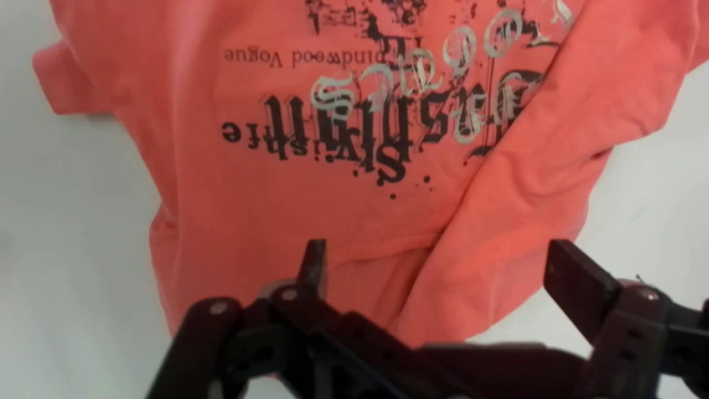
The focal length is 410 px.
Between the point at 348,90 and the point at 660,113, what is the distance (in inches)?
7.60

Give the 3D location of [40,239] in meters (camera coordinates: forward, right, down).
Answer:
(0.279, -0.217, 0.027)

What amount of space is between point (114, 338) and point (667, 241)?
42.8 cm

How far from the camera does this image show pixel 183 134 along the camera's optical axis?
0.755 feet

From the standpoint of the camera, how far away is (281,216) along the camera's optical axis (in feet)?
0.838

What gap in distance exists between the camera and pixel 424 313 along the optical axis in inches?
11.17

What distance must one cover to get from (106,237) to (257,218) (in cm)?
11.7

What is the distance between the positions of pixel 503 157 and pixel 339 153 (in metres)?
0.103

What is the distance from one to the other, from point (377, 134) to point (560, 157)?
4.50 inches

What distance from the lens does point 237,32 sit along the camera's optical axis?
210 millimetres

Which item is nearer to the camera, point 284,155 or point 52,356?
point 284,155

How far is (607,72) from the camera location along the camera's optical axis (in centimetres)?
23.6

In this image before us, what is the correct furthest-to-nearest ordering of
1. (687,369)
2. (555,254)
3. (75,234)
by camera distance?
(75,234) > (555,254) > (687,369)

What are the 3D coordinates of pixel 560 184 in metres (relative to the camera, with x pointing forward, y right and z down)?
(0.256, 0.128, -0.010)

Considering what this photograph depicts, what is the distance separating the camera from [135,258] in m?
0.289

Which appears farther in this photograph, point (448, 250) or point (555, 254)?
point (448, 250)

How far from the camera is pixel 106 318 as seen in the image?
30.1cm

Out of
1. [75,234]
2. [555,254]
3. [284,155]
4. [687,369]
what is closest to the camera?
[687,369]

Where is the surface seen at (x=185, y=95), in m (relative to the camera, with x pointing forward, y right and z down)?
(0.221, -0.093, -0.057)

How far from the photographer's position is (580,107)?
0.789 feet

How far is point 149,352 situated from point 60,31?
22.9 centimetres

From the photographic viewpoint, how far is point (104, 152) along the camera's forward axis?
10.43 inches

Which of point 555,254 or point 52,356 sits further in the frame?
point 52,356
